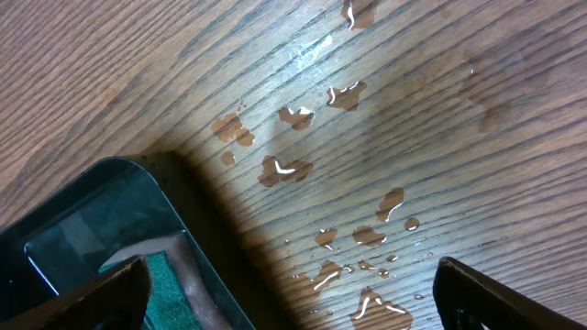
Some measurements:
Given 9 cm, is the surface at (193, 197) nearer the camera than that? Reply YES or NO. NO
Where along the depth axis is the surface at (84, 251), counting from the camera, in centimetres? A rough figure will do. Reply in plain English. The camera is 23 cm from the surface at (84, 251).
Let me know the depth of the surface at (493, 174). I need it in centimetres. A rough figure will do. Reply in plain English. The depth is 16 cm.
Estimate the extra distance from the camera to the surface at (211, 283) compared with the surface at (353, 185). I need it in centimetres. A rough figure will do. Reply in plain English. Roughly 3 cm.
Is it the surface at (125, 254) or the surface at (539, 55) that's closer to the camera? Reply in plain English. The surface at (539, 55), it seems.
